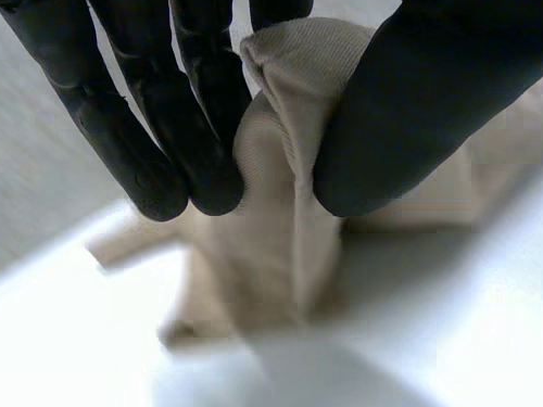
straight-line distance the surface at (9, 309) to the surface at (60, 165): 22.4 cm.
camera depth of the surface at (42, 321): 44.6 cm.
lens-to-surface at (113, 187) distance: 66.3 cm.
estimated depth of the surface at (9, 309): 49.0 cm.
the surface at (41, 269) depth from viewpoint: 55.1 cm.
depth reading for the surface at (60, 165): 62.1 cm.
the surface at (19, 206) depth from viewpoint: 59.7 cm.
